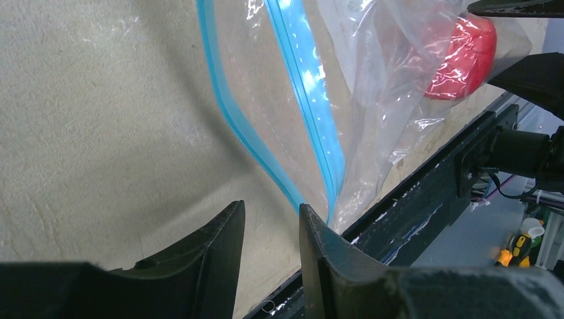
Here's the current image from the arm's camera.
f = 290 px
Estimate how far from the lens the spot at <16, 128> is. Use metres. Number only. Answer: 0.110
Which is farther from the spot the photo was taken from, the spot at <289, 216> or the spot at <533, 24>? Answer: spot at <533, 24>
Find the depth of the spot at <451, 189>. Use metres. Number only. Answer: 0.390
Guess how far the spot at <182, 34> is from the lens. Use metres. Number only. Answer: 0.138
Determine whether the spot at <495, 243> or the spot at <197, 99> is closer to the camera. Answer: spot at <197, 99>
Say how far the spot at <197, 99> is from the spot at <495, 243>. Use metres. Number only. Answer: 0.732
